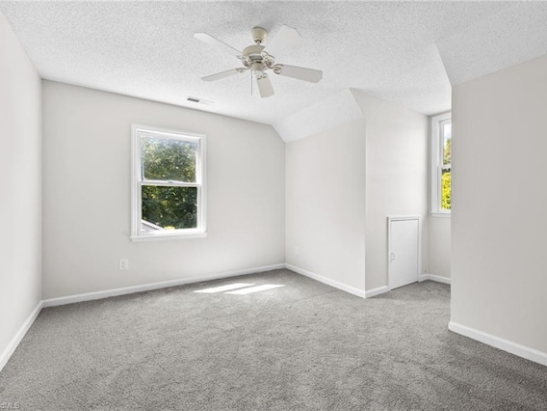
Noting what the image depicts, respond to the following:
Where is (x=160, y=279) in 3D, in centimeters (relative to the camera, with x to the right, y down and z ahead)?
(-147, 97, 376)

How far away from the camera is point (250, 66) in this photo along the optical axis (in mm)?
2134

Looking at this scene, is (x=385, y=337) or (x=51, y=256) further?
(x=51, y=256)

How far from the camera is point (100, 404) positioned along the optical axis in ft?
5.35

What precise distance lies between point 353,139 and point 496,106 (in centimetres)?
157

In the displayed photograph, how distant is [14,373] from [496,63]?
4.01 metres

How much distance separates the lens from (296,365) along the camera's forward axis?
1965 mm

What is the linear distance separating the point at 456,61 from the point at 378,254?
2.18m

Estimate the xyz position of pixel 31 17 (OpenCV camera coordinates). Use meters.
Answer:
(-1.68, -1.30, 2.05)

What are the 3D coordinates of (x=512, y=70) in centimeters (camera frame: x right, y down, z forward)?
(177, -99, 199)

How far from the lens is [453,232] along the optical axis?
7.88ft

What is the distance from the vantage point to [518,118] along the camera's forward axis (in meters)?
1.96

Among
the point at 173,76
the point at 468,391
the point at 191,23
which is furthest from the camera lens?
the point at 173,76

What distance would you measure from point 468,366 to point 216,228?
3239 mm

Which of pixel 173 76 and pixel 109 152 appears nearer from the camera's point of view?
pixel 173 76

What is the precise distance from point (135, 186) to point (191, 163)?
0.79 metres

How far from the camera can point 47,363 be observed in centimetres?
206

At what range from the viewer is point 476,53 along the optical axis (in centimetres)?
205

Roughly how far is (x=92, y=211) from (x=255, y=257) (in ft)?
7.43

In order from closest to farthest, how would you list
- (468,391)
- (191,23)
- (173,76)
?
(468,391) → (191,23) → (173,76)

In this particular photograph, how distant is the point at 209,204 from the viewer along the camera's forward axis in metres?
4.09

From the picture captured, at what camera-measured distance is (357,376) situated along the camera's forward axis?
182cm

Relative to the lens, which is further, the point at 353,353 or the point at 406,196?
the point at 406,196
